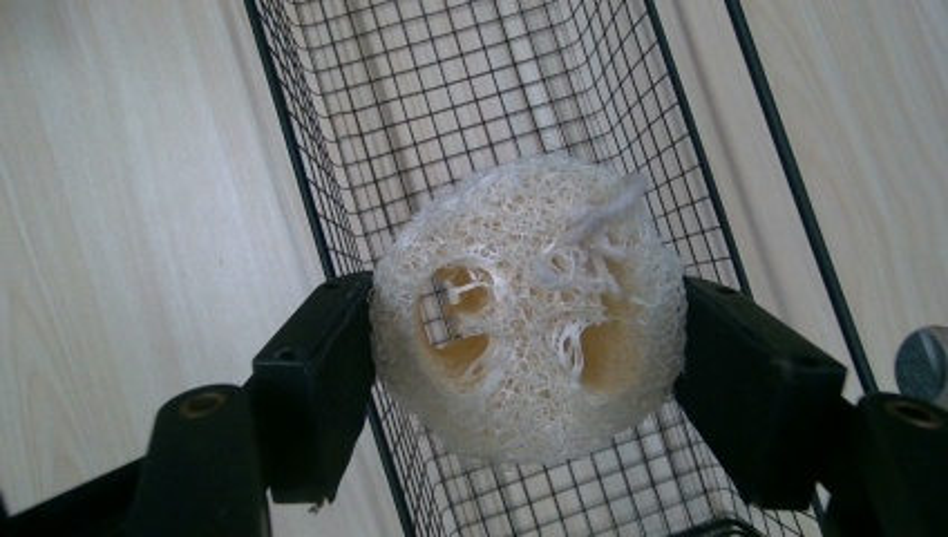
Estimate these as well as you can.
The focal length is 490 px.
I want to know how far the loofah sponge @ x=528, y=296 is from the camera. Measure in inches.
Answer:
Depth: 3.3 inches.
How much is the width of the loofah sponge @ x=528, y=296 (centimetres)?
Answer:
5.7 centimetres, roughly.
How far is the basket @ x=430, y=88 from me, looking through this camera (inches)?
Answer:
Depth: 10.2 inches.
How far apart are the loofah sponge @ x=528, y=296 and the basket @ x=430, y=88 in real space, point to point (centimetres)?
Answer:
They're about 20.6 centimetres apart.
